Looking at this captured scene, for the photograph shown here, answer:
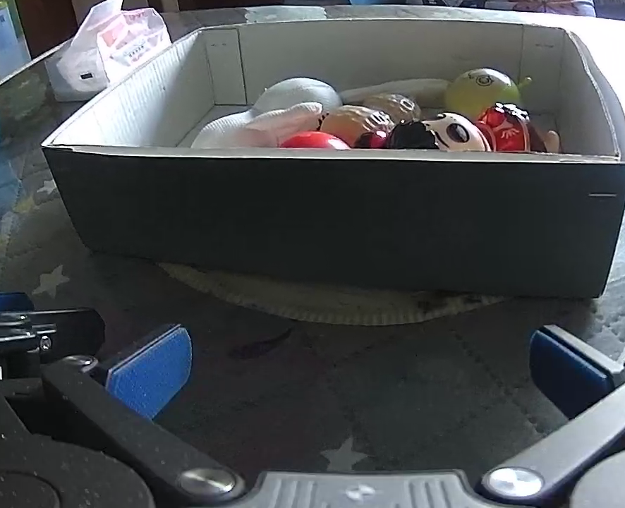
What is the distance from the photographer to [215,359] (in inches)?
8.50

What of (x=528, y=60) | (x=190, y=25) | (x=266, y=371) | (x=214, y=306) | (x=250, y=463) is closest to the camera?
(x=250, y=463)

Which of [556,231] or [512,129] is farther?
[512,129]

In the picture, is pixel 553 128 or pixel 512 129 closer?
pixel 512 129

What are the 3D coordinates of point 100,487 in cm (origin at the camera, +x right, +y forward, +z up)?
(-2.7, 5.8, -2.9)

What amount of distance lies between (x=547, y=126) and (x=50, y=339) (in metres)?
0.321

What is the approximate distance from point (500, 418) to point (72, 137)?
24.1cm

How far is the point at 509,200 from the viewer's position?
18.5 cm

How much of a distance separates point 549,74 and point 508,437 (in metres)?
0.258

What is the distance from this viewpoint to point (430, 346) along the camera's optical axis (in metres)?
0.205

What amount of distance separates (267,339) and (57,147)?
5.43 inches

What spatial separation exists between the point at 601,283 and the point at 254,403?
152mm

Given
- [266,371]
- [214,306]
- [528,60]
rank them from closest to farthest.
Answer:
[266,371]
[214,306]
[528,60]

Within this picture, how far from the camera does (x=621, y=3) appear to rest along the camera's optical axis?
1.432 metres

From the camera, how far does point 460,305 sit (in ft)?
0.720

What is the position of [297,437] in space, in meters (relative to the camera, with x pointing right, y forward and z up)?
(-0.006, 0.184, -0.067)

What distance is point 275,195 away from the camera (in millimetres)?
211

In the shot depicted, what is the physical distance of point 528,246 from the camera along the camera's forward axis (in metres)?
0.197

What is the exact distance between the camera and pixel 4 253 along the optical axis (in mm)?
294

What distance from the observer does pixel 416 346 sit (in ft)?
0.678

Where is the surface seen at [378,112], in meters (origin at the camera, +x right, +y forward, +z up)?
(0.035, 0.270, 0.075)

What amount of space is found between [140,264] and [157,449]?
21.7 centimetres
